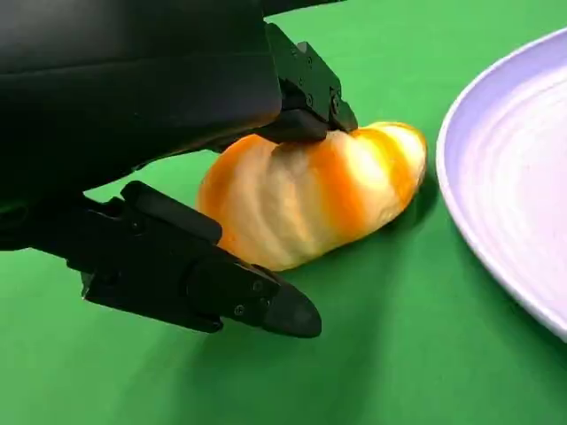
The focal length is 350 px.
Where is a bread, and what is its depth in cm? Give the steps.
Position in the image: (309, 199)
Endpoints: (308, 143), (319, 256)
Apparent size = √((319 − 308)² + (256 − 143)²) = 114 px
Physical size ≈ 4.6 cm
Depth = focal length × physical size / apparent size = 350 × 4.6 / 114 = 14.1 cm
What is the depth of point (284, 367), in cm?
12.7
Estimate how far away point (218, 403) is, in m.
0.126
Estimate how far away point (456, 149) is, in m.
0.150
